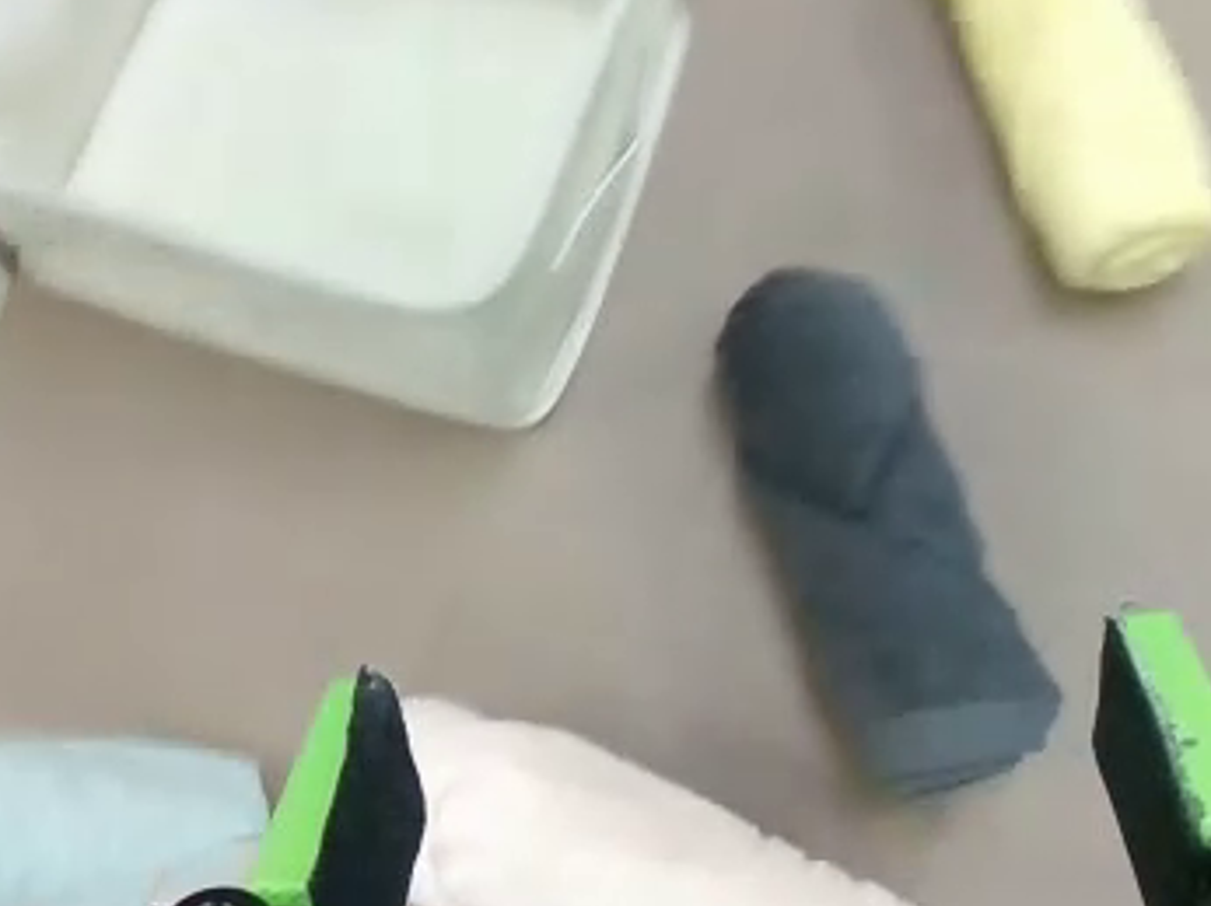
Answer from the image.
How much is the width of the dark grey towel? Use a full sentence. The dark grey towel measures 0.074 metres across.
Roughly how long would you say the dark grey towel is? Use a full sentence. Physically, the dark grey towel is about 0.204 metres in length.
